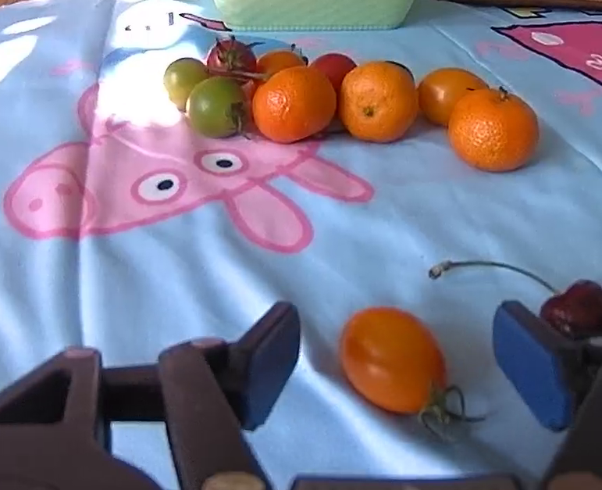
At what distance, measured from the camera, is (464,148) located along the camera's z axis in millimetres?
246

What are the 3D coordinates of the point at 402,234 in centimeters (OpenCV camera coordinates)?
(3.9, -0.4, 22.1)

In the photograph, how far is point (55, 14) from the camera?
409 mm

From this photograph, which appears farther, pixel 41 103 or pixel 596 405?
pixel 41 103

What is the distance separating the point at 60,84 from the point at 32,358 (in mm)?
192

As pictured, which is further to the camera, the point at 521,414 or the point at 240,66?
the point at 240,66

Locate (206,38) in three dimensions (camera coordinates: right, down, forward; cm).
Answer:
(-6.4, -13.1, 35.8)

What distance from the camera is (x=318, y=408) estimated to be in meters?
0.168

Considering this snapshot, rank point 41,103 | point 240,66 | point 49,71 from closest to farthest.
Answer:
1. point 240,66
2. point 41,103
3. point 49,71

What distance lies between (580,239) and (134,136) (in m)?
0.209

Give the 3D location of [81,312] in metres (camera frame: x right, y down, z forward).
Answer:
(-0.076, 0.024, 0.189)

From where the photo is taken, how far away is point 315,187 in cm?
24.0

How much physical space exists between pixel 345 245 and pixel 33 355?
119 millimetres

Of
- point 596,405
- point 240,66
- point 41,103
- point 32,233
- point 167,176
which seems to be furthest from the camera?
point 41,103

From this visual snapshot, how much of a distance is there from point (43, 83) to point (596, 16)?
0.454 meters

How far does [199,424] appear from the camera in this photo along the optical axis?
3.06 inches

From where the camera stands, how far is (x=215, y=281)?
20.2 centimetres

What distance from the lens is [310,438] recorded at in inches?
6.32

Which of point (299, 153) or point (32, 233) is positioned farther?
point (299, 153)

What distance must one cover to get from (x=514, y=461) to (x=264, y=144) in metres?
0.176

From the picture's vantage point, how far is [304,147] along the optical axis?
26.4 cm

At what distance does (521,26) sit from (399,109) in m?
0.229

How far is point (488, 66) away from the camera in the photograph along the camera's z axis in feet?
1.120
